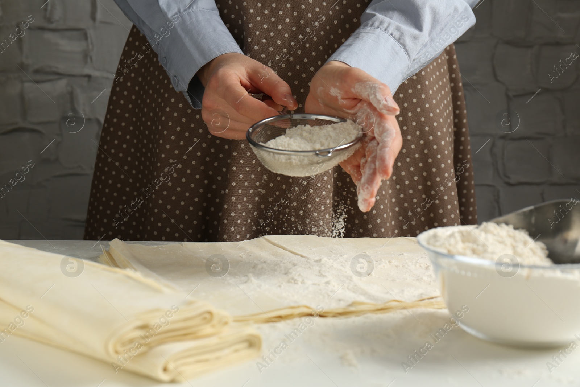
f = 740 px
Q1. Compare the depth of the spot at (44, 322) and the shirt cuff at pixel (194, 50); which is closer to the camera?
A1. The spot at (44, 322).

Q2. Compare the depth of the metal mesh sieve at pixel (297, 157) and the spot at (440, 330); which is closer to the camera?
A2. The spot at (440, 330).

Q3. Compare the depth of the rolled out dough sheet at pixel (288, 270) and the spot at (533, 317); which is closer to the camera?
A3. The spot at (533, 317).

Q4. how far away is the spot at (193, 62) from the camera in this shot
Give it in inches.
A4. 29.2 in.

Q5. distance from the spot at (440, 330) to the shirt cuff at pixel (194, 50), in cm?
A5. 38.8 cm.

